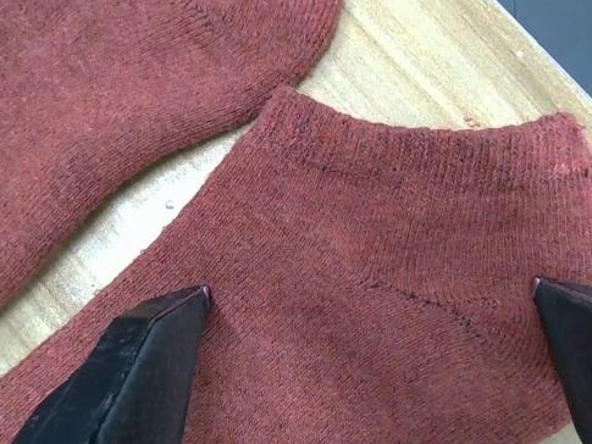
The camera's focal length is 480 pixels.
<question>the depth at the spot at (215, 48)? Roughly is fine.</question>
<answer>From the viewpoint of this photo, the spot at (215, 48) is 11 cm away.</answer>
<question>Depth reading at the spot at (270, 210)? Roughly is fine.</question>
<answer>The camera sees the spot at (270, 210) at a depth of 11 cm.</answer>
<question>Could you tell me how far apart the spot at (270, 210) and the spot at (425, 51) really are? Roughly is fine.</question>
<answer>Between the spot at (270, 210) and the spot at (425, 51), the distance is 6 cm.</answer>
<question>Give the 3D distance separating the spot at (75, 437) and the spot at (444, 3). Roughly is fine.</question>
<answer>The distance separating the spot at (75, 437) and the spot at (444, 3) is roughly 12 cm.</answer>
